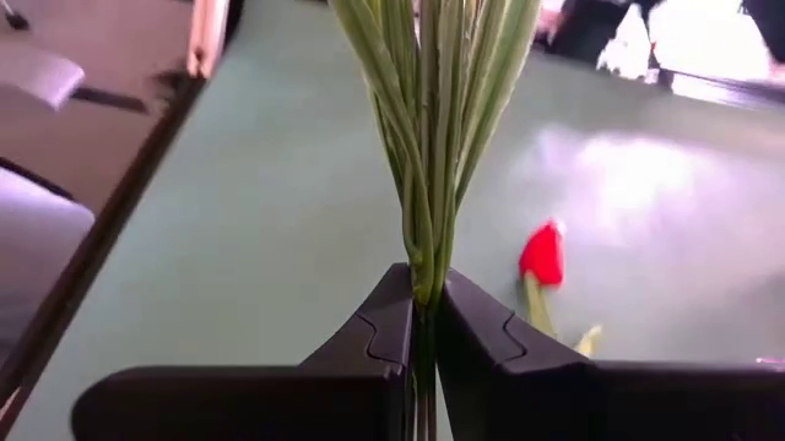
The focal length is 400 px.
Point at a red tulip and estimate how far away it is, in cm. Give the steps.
Pixel: (541, 263)
Opposite edges: (540, 228), (540, 284)
Size in the image = 284 − 228 = 56 px
True size ≈ 3.9 cm
Depth = focal length × true size ÷ size in the image = 400 × 3.9 ÷ 56 = 27.9 cm
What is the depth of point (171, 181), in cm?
27.7
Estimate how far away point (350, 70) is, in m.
0.388
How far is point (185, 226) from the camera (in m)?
0.259
